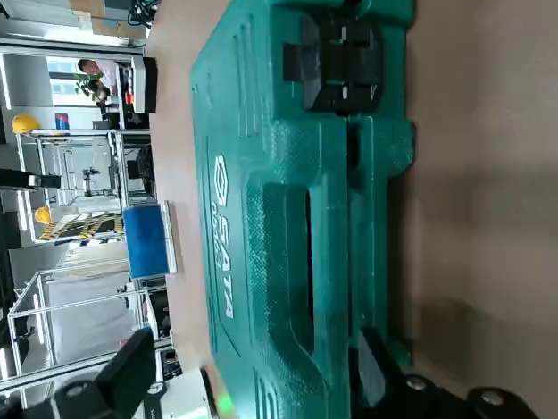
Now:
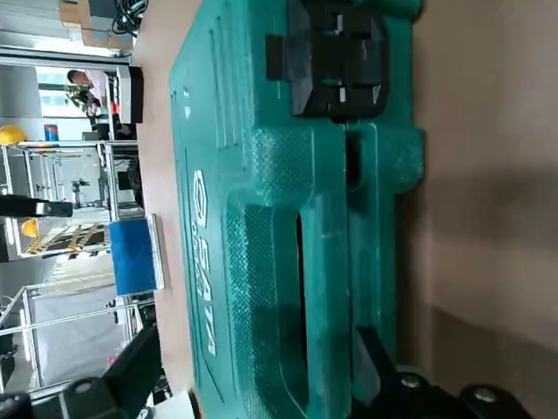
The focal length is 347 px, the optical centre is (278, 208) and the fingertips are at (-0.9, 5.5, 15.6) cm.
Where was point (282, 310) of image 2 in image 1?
[292, 275]
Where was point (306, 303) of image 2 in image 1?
[313, 266]
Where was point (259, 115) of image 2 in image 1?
[276, 109]
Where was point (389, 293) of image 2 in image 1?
[382, 263]
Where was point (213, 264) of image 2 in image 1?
[233, 237]
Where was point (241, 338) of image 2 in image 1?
[257, 297]
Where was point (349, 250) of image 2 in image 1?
[349, 222]
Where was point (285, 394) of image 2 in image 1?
[293, 343]
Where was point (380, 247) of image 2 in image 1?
[375, 221]
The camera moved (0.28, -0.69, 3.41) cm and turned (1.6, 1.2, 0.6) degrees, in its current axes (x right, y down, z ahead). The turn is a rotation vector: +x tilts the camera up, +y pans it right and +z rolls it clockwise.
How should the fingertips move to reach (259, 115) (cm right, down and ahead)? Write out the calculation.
Same point in image 1: (276, 109)
Lens distortion: small, but the point shifts too little to triangulate reliably
Estimated depth ≈ 14.1 cm
Right of the camera = (x − centre x) × depth / focal length = (259 − 278) × 14.1 / 347 = -0.8 cm
Down from the camera = (y − centre y) × depth / focal length = (115 − 208) × 14.1 / 347 = -3.8 cm
Offset = (right, down, depth) − fingertips = (-0.8, -3.8, 14.1) − (-0.9, 5.5, 15.6) = (0.1, -9.3, -1.5) cm
Would closing now pinch that exact spot? no
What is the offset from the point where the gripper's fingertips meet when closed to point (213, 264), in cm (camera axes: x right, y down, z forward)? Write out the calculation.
Same point in image 1: (233, 237)
Lens distortion: small
Corrected for the turn = (233, 237) rotated by (-1.6, -1.2, -0.6) degrees = (226, 247)
Parallax in y = 247 − 264 = -17 px
Pixels from centre = 247 − 208 = 39 px
Depth = (focal length × move down − pixels from centre × move ahead) / parallax = (347 × (-0.69) − 39 × 3.41) / (-17) = (-239.43 − 132.99) / (-17) = -372.42 / (-17) = 21.9 cm
Right of the camera = (x − centre x) × depth / focal length = (213 − 278) × 21.9 / 347 = -4.1 cm
Down from the camera = (y − centre y) × depth / focal length = (264 − 208) × 21.9 / 347 = 3.5 cm
Offset = (right, down, depth) − fingertips = (-4.1, 3.5, 21.9) − (-0.9, 5.5, 15.6) = (-3.2, -2.0, 6.3) cm
Would closing now pinch that exact spot? no
